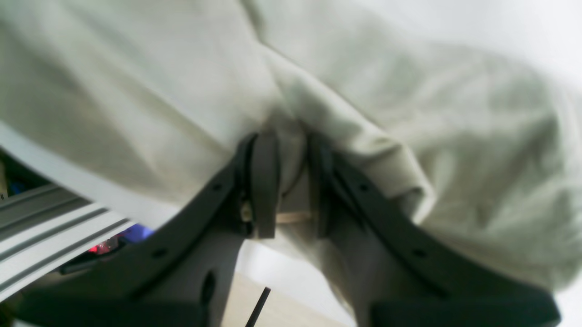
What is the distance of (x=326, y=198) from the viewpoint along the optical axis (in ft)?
0.304

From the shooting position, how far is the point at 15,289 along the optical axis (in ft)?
0.711

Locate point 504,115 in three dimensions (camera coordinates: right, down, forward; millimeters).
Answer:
(85, -19, 99)

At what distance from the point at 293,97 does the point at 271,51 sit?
22 millimetres

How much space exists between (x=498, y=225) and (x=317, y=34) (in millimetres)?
109

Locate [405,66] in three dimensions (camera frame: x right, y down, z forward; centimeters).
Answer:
(4.8, -4.1, 10.5)

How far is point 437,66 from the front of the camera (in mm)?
102

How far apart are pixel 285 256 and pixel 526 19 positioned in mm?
152

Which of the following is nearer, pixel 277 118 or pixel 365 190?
pixel 365 190

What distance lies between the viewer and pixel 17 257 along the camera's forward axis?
211mm

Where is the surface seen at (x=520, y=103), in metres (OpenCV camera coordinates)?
(0.092, -0.024, 0.099)

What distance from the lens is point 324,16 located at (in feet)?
0.351

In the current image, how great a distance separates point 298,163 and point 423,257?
0.218 feet

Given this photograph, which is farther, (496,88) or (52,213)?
(52,213)

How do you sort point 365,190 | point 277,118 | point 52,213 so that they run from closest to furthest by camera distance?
1. point 365,190
2. point 277,118
3. point 52,213

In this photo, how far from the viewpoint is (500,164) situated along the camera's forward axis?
0.317ft

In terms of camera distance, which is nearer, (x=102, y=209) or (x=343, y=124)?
(x=343, y=124)

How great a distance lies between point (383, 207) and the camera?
2.88 inches

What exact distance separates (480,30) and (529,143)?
47 millimetres

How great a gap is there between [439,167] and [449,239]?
1.24 inches

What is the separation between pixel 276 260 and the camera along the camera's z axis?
14.9cm

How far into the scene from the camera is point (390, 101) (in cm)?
10.8

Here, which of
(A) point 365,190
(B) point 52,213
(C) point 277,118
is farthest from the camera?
(B) point 52,213
